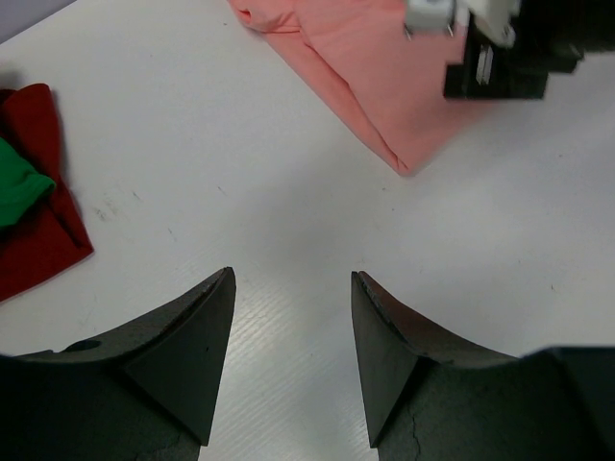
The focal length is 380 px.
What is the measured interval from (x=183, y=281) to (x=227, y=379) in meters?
0.098

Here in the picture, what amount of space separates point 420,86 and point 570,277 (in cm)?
23.1

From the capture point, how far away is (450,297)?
1.123 ft

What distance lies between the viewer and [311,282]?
34.9cm

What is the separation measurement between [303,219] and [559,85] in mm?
310

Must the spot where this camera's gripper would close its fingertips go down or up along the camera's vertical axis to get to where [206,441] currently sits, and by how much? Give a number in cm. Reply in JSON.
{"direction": "down", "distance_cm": 4.7}

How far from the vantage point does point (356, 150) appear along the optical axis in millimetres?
384

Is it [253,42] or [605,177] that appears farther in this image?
[253,42]

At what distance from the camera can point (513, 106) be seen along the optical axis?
39.1 centimetres

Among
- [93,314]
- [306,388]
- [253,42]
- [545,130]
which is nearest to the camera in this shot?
[306,388]

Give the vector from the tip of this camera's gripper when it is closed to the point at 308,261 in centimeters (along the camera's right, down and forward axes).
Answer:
(0.9, 0.9, 20.6)

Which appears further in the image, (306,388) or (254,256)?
(254,256)

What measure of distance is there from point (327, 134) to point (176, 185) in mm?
163

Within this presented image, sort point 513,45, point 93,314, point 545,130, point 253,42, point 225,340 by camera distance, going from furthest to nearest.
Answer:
1. point 253,42
2. point 545,130
3. point 93,314
4. point 513,45
5. point 225,340

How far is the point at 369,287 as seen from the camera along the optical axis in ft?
0.403

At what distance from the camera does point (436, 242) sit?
356mm

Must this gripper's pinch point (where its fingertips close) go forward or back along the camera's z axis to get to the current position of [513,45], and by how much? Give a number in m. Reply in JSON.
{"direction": "forward", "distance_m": 0.053}

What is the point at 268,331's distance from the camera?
33.9 centimetres

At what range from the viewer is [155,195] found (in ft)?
1.238

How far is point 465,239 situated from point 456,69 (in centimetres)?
18.6

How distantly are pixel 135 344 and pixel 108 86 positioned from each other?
42.8 cm

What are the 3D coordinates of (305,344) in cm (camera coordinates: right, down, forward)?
(-0.1, 9.9, 33.5)

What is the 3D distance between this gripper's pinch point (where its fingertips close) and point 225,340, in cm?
3.4

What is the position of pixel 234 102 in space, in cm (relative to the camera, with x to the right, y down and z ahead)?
(-7.6, -14.1, 40.3)

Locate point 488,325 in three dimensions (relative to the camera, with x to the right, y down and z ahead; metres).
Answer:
(0.163, 0.083, 0.335)

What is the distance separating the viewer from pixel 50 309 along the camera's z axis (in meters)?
0.350

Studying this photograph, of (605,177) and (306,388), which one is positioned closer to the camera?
(306,388)
